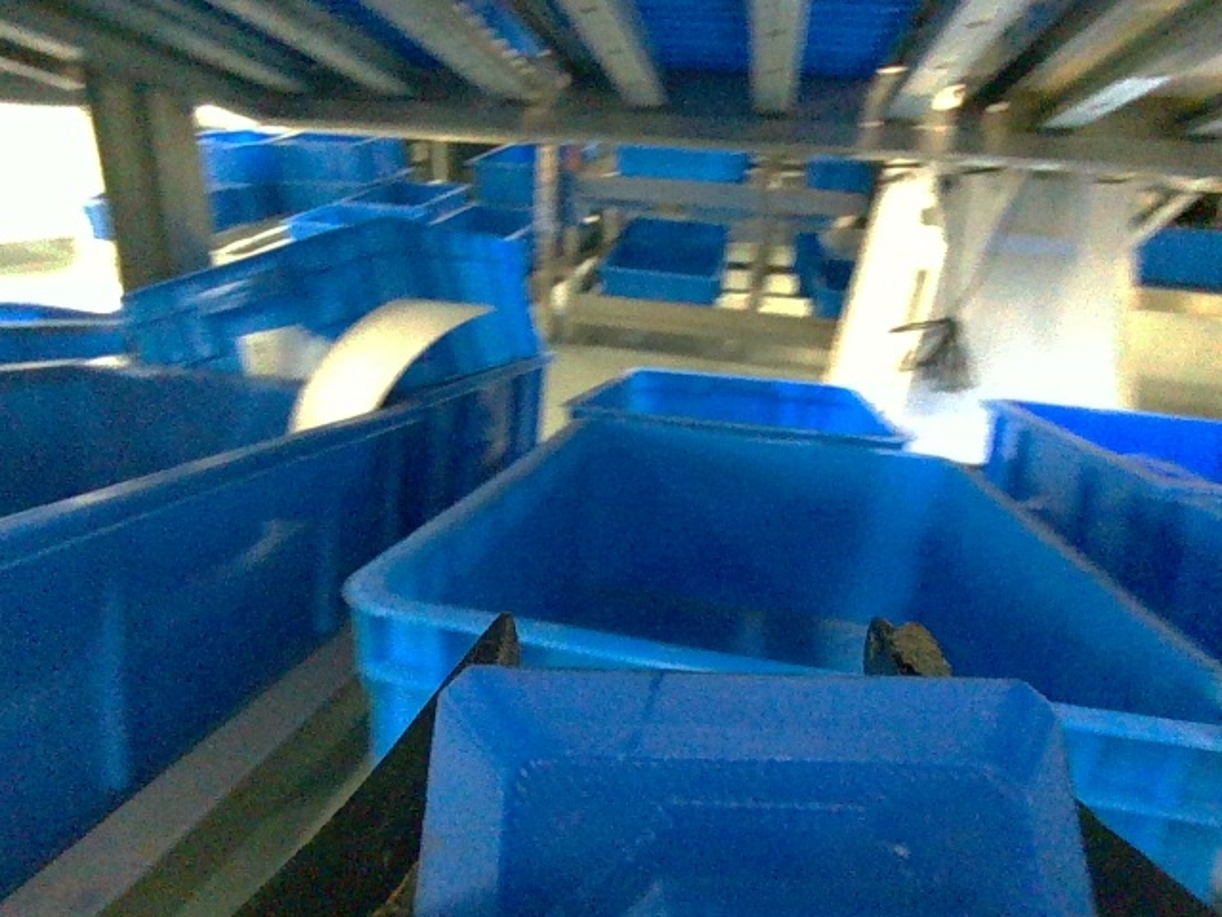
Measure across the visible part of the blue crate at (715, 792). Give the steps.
True size ≈ 4.9 cm
Opposite edges: (428, 792), (1070, 792)
Size in pixels = 1070 - 428 = 642 px
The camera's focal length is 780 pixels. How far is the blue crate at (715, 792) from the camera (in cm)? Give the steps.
Distance = focal length · true size / size in pixels = 780 · 4.9 / 642 = 6.0 cm
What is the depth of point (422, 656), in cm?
27.2
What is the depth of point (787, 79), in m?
0.750
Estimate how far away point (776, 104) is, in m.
0.845
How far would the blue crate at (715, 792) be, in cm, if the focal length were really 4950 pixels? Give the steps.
Distance = focal length · true size / size in pixels = 4950 · 4.9 / 642 = 37.8 cm
